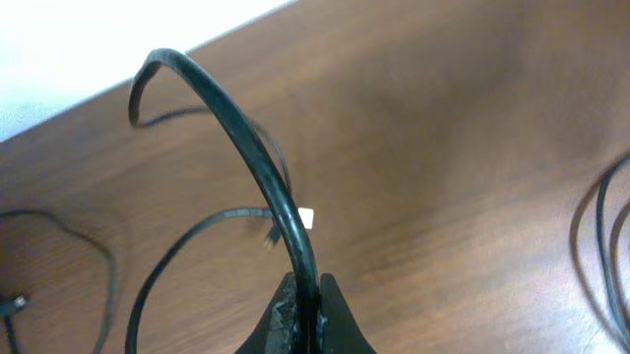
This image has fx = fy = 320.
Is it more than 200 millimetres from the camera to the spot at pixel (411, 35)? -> yes
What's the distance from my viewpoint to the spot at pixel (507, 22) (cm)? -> 41.8 centimetres
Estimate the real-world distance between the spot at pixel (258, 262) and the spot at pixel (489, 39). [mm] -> 415 millimetres
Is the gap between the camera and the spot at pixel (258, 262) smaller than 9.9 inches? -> no
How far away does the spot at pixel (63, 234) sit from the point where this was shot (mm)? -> 462 millimetres
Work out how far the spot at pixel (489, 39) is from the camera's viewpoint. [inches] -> 16.4 inches
